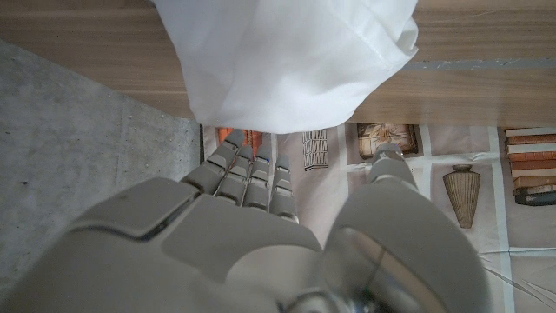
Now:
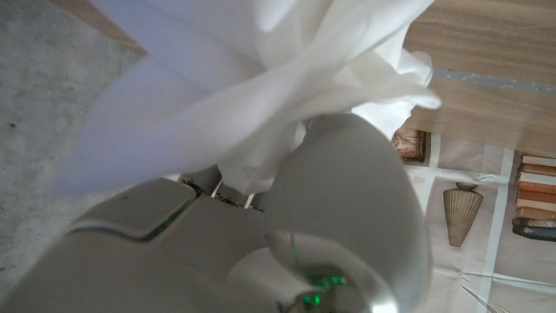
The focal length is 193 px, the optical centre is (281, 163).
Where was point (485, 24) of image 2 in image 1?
[446, 18]
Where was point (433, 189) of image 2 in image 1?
[433, 176]
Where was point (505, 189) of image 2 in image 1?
[498, 163]
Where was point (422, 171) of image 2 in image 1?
[419, 161]
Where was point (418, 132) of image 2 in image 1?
[406, 126]
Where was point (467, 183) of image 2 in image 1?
[463, 165]
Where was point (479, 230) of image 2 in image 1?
[484, 208]
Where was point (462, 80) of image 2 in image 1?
[437, 68]
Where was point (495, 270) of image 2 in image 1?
[510, 244]
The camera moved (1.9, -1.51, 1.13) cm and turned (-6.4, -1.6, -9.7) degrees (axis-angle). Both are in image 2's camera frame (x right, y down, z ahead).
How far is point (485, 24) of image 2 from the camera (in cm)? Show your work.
In image 1: (446, 18)
Lens distortion: small, but non-square pixels can throw off triangulation
Depth by eye ≈ 12.9 cm
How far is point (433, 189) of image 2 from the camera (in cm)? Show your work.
In image 1: (433, 176)
Lens distortion: small
With the camera's turn undone = (433, 176) rotated by (6.4, 1.6, 9.7) degrees = (438, 181)
Shift in y = 181 − 189 = -8 px, too small to triangulate
Depth by eye ≈ 44.3 cm
